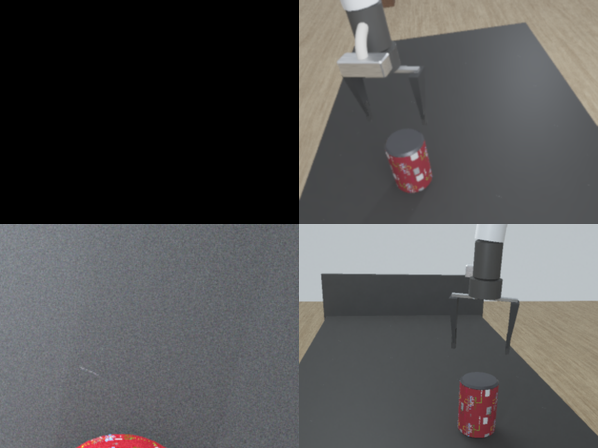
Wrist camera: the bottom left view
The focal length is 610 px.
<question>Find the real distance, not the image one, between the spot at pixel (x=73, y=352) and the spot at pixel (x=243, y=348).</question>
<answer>Close to 3.2 inches.</answer>
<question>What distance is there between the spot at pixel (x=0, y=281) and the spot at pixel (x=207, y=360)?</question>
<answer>The distance is about 4.2 inches.</answer>
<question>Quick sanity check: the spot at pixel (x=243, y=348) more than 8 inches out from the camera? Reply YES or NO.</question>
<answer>YES</answer>
